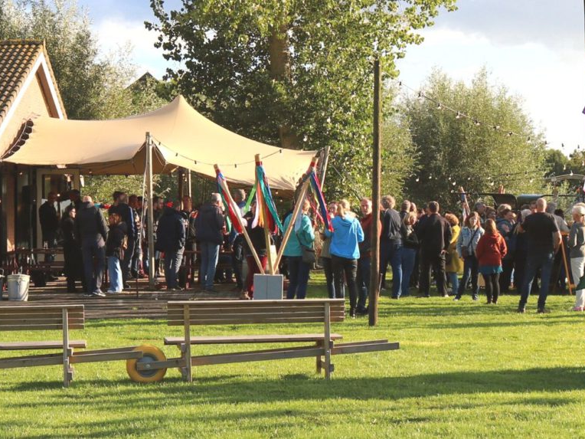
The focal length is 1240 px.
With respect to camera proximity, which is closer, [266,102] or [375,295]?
[375,295]

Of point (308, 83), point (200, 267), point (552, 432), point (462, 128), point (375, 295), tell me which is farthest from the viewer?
point (462, 128)

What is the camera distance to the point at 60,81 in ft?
130

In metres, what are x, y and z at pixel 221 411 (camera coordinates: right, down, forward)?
(-0.45, 1.24, 8.15)

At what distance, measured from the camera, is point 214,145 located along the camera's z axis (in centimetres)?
2258

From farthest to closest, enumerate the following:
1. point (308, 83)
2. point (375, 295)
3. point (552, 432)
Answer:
point (308, 83) → point (375, 295) → point (552, 432)

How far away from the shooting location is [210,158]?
21621 mm

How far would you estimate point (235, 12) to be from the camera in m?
29.6

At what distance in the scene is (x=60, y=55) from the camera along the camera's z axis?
3992 centimetres

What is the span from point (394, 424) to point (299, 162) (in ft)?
53.1

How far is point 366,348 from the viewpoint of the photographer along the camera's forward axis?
389 inches

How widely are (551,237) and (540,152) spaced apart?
3822 cm

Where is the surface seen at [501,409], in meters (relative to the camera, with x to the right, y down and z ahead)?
(1.36, 1.24, 8.01)

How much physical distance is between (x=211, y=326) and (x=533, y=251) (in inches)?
165

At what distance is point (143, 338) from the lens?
13349 millimetres

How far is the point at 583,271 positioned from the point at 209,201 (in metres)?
6.16

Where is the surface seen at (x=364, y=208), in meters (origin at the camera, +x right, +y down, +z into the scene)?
(0.98, -0.16, 16.97)

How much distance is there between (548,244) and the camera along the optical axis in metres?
15.4

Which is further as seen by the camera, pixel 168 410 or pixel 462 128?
pixel 462 128

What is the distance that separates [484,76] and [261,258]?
32921 mm

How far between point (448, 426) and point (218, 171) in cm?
1026

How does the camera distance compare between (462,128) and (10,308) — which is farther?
(462,128)

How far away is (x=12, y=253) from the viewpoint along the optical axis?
69.2 feet
